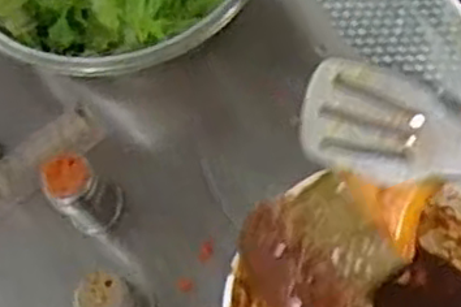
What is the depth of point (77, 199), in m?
0.65
